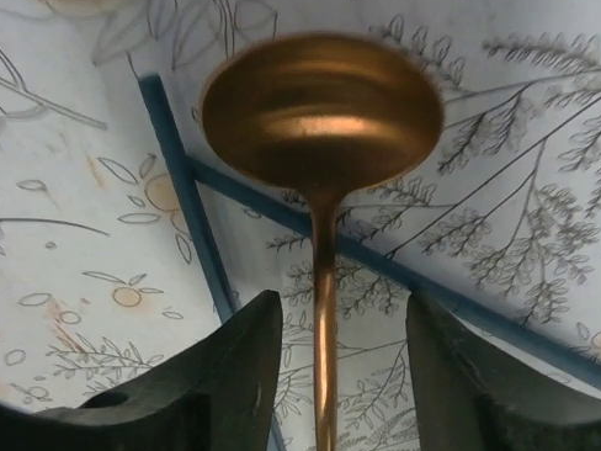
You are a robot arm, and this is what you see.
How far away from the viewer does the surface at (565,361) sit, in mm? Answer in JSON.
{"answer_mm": 156}

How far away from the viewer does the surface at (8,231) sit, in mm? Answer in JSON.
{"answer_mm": 151}

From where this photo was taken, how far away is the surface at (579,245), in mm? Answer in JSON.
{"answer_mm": 137}

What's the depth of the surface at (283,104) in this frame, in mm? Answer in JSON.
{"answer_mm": 110}

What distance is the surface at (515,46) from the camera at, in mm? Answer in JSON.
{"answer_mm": 109}

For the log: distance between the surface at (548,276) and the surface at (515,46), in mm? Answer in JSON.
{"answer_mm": 68}

